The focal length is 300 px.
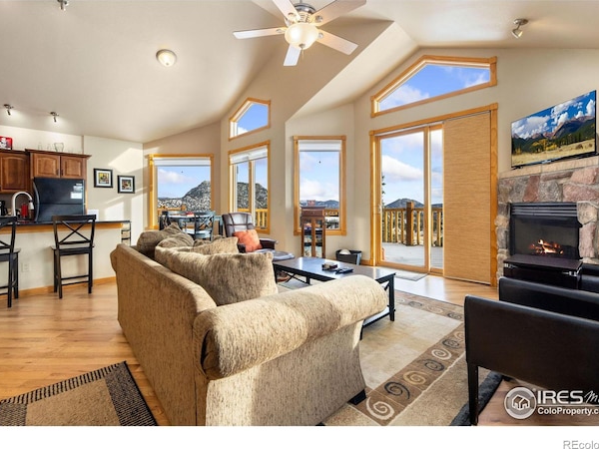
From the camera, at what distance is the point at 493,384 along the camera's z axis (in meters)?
1.68

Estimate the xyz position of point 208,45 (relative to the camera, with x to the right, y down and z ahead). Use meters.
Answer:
(-1.37, -2.69, 4.48)

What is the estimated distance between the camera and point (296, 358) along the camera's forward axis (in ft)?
4.08

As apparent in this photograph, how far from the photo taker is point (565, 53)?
10.6 ft

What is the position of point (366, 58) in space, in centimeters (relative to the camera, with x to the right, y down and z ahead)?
(95, -234, 413)

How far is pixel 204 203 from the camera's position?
23.4 feet

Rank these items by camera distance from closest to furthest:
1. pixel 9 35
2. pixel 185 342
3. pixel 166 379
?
pixel 185 342
pixel 166 379
pixel 9 35

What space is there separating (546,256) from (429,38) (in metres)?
3.07

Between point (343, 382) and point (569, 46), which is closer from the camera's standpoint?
point (343, 382)

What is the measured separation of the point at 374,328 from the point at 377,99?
3993 mm

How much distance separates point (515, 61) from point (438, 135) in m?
1.21

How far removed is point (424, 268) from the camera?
4.58 meters

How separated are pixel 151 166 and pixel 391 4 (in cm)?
592

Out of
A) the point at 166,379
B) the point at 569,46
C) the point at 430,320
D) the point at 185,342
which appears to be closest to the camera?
the point at 185,342

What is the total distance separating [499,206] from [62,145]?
7766 mm

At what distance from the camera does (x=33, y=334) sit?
7.99 feet

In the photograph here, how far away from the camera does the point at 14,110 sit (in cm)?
514

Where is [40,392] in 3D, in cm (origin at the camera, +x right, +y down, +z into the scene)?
(-144, 93, 168)

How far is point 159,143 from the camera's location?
7.01 metres

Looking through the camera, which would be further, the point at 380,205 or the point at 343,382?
the point at 380,205

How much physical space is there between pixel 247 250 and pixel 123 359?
7.53 feet

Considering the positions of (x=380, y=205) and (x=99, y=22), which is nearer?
(x=99, y=22)

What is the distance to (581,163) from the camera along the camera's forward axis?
2.74 meters
